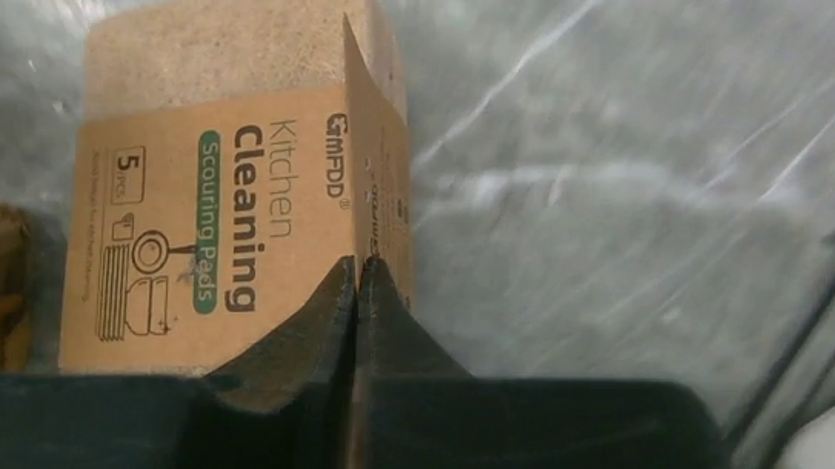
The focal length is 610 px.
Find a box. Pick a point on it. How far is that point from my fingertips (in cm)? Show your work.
Where the fingertips would meet: at (360, 273), depth: about 14.9 cm
Box: at (219, 208), depth: about 16.4 cm
Ahead = object depth - fingertip depth = 16.4 - 14.9 = 1.5 cm
Right of the fingertips: about -3.9 cm
Down from the fingertips: about -1.6 cm
Straight-line distance = sqrt(ahead^2 + right^2 + down^2) = sqrt(1.5^2 + (-3.9)^2 + (-1.6)^2) = 4.5 cm
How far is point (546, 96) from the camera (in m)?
0.261
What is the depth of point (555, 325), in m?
0.262
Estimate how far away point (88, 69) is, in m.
0.183
